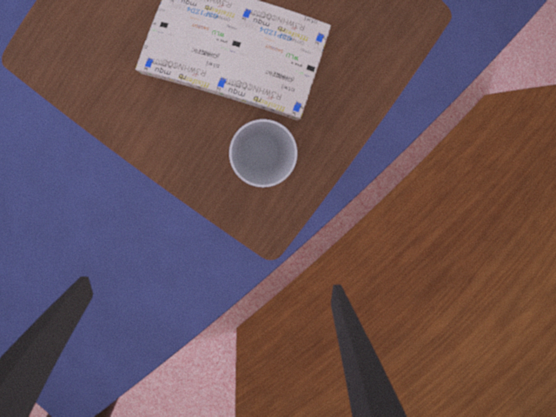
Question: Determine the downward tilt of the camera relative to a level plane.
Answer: 78 degrees.

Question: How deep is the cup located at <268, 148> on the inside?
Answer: 0.052 metres.

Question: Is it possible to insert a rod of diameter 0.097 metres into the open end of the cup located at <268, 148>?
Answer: No.

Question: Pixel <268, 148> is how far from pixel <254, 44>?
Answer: 0.092 metres.

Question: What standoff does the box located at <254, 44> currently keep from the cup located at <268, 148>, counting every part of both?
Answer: 0.017 metres.

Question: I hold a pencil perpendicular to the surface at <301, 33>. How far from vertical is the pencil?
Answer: 0 degrees.

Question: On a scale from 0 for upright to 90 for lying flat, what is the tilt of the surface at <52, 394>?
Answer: 90 degrees.

